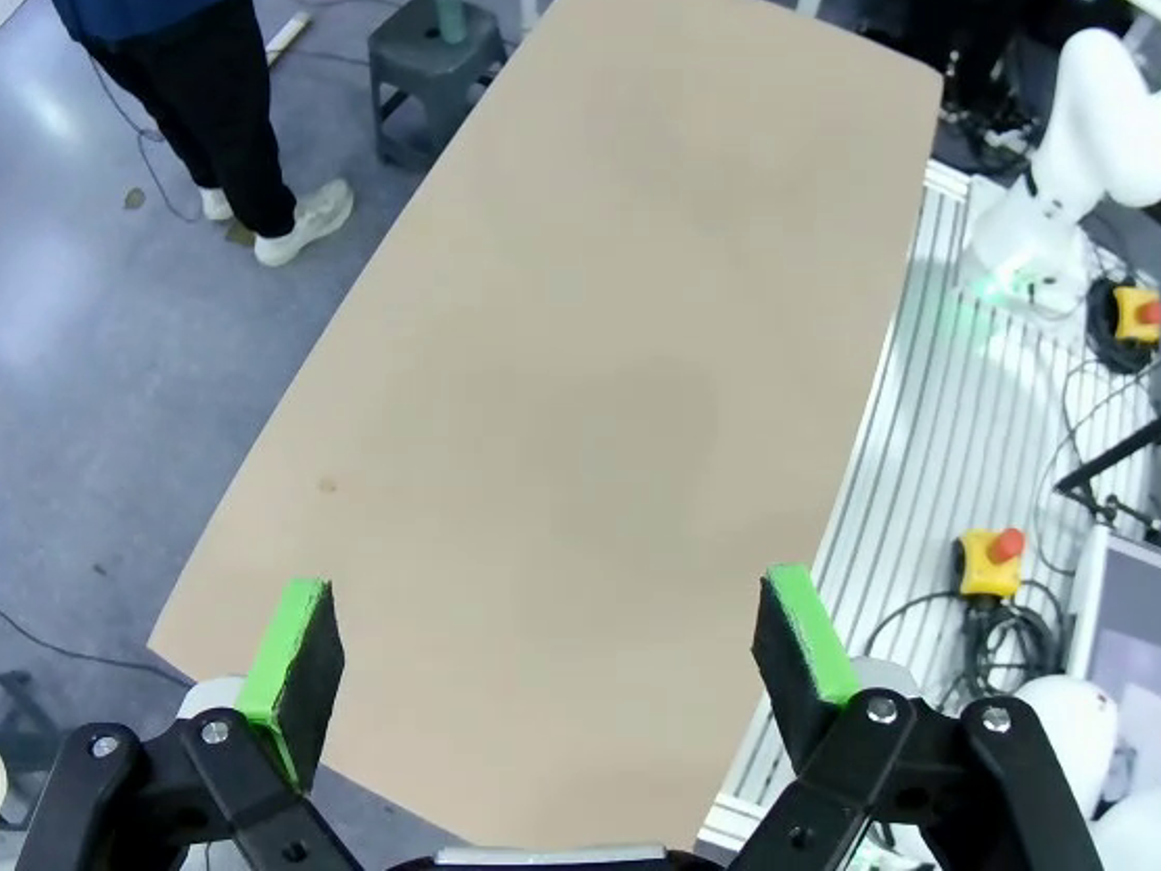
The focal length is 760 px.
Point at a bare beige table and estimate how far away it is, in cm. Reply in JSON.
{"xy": [612, 328], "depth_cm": 84.6}
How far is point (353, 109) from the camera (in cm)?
213.2
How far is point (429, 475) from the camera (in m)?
0.78
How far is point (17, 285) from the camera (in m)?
1.95
